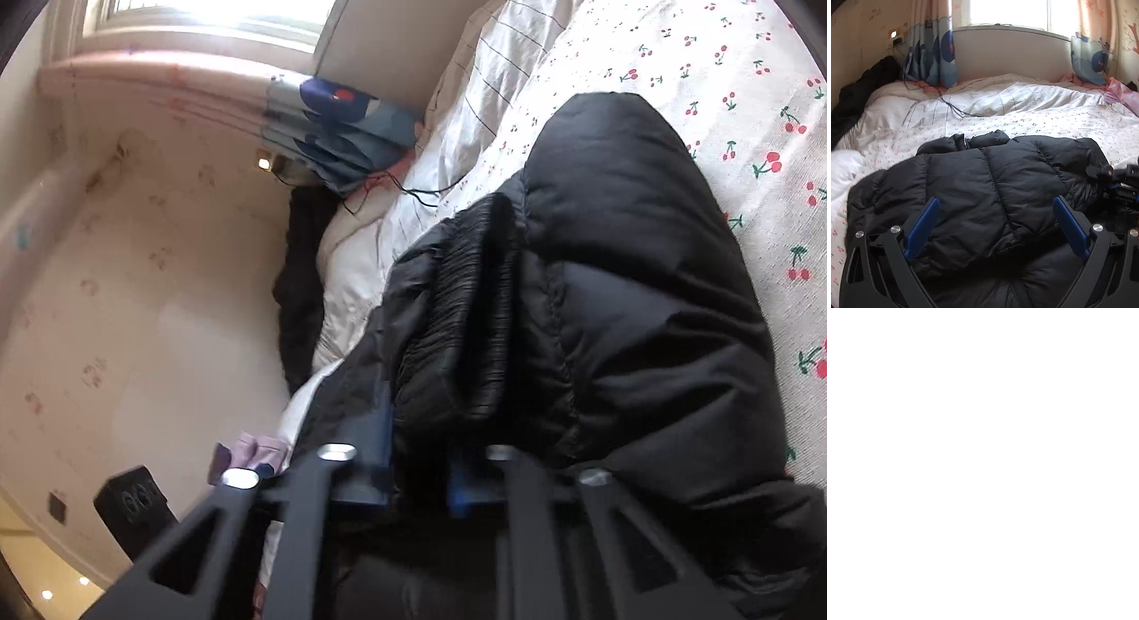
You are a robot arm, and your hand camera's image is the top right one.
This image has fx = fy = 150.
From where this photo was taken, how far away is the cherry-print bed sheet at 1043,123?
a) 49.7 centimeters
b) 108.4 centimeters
a) 49.7 centimeters
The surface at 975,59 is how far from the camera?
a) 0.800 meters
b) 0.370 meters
a) 0.800 meters
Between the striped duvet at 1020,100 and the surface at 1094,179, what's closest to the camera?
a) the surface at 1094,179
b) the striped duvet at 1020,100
a) the surface at 1094,179
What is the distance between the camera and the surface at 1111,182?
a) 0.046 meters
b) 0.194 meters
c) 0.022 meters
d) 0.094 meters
b) 0.194 meters
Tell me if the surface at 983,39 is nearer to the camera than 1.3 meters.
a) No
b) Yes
b) Yes
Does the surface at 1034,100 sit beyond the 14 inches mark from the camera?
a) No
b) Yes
b) Yes
